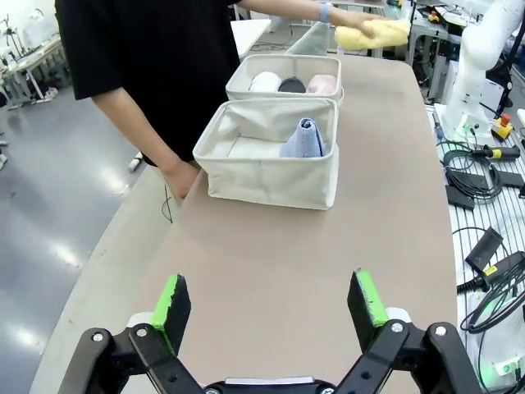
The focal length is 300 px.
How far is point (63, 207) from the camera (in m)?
1.992
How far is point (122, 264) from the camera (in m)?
1.607
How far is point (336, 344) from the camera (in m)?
0.436
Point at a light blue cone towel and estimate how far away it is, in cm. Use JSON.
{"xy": [305, 143], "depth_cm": 49.2}
